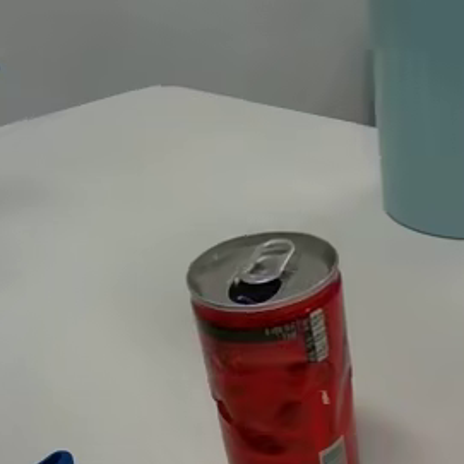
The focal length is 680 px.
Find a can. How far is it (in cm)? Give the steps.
Pixel: (276, 380)
Endpoints: (212, 393), (352, 368)
Span in pixels = sqrt((352 - 212)^2 + (393 - 368)^2) = 142 px
True span: about 5.0 cm
Distance from the camera = focal length * true span / span in pixels = 680 * 5.0 / 142 = 23.9 cm
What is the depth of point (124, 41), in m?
1.469
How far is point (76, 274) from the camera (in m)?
0.467
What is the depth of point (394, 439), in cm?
29.7
